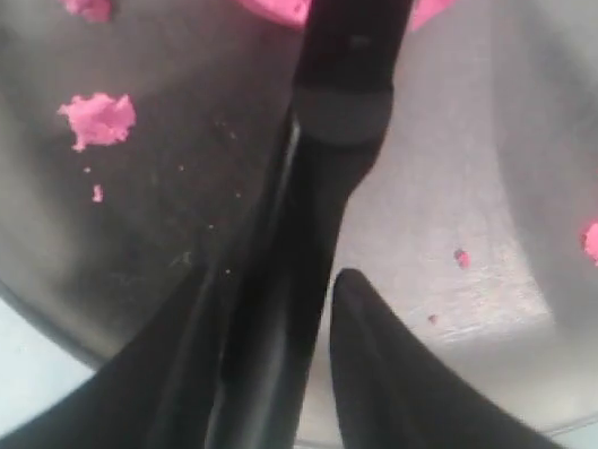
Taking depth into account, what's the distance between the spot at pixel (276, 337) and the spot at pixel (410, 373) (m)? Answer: 0.039 m.
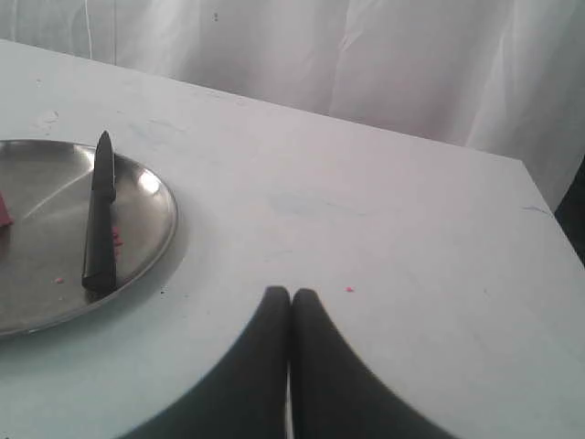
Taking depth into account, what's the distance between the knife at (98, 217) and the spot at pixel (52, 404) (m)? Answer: 0.164 m.
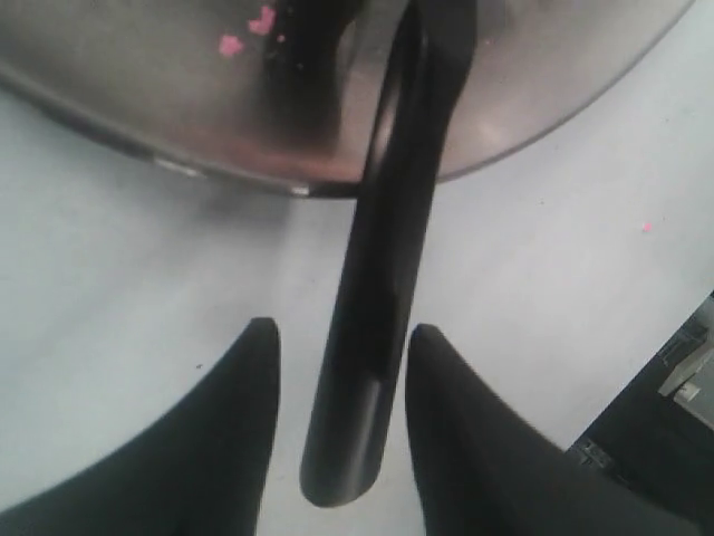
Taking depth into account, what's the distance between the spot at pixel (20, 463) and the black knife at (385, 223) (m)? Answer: 0.096 m.
